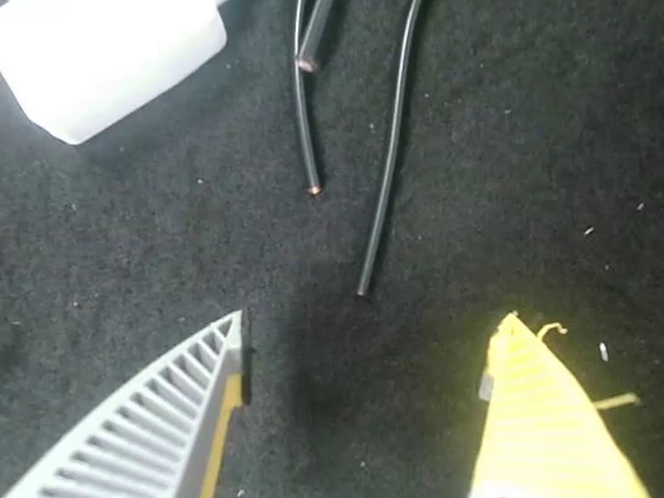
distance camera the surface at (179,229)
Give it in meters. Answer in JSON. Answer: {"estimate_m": 0.147}
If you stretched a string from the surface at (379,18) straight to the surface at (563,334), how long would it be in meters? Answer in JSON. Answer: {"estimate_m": 0.091}
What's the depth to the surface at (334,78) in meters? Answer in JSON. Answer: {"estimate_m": 0.150}
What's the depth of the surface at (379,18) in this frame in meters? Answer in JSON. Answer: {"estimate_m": 0.151}
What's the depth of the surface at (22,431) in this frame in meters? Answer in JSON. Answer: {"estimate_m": 0.144}
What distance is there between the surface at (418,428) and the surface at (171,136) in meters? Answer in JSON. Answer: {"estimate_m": 0.096}
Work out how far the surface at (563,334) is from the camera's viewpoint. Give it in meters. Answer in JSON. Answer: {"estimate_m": 0.140}
